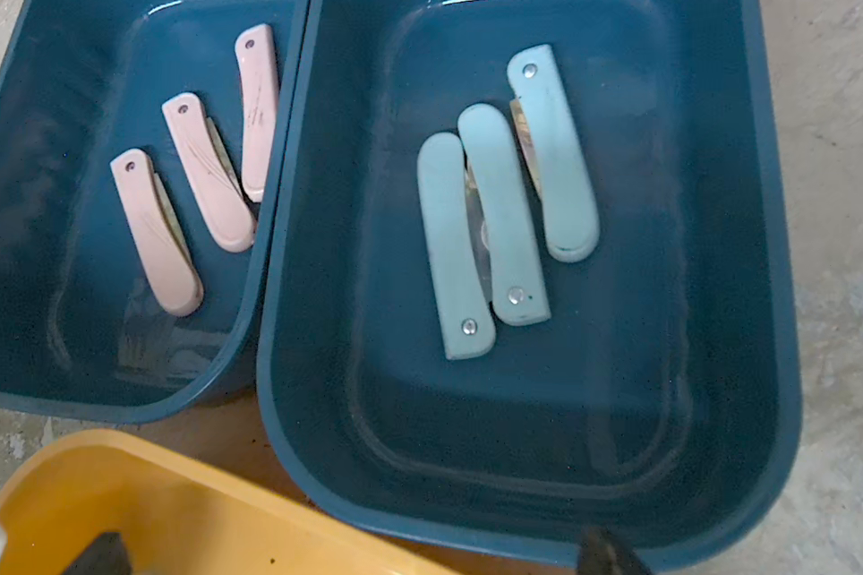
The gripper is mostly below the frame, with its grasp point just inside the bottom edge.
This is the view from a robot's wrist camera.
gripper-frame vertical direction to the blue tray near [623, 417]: Down.
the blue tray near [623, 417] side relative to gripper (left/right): Right.
